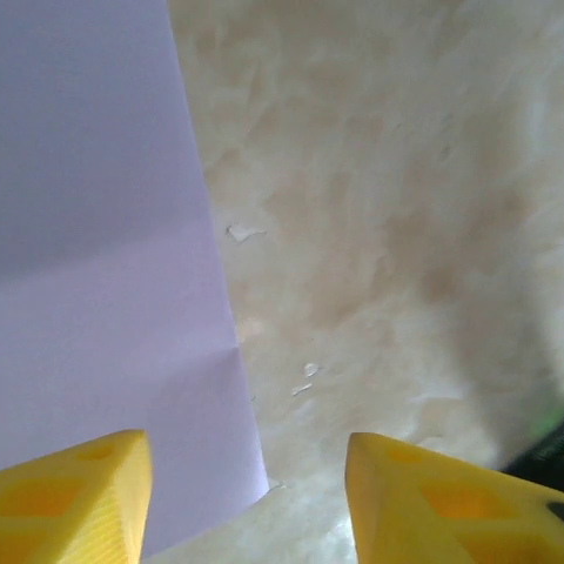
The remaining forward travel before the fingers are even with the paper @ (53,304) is 6 centimeters.
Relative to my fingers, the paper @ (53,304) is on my left.
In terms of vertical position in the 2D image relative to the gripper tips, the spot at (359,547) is further down.
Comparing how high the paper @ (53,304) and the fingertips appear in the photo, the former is higher.
